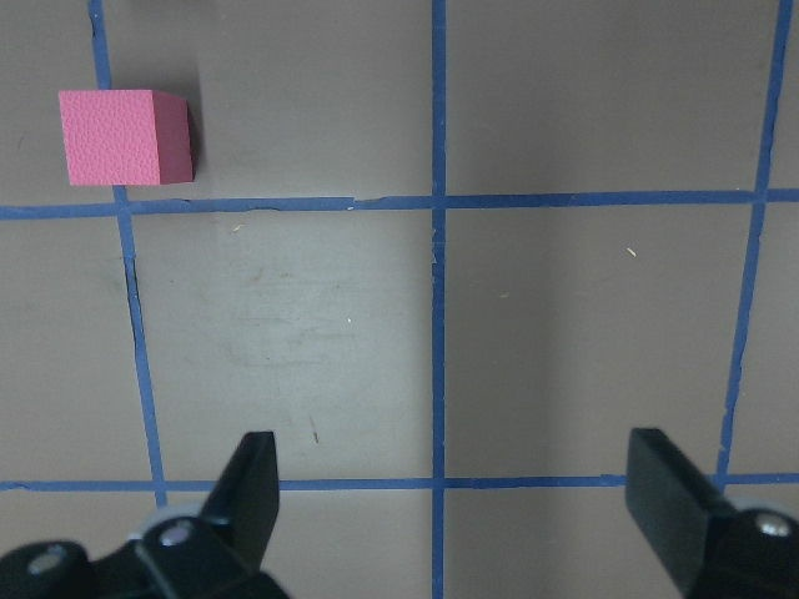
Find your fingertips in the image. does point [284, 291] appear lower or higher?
higher
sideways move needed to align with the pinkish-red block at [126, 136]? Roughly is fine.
left by 20 centimeters
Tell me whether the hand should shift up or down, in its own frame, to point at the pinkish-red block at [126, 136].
up
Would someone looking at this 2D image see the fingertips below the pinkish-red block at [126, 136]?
yes
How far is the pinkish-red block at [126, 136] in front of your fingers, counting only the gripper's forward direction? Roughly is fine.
23 centimeters
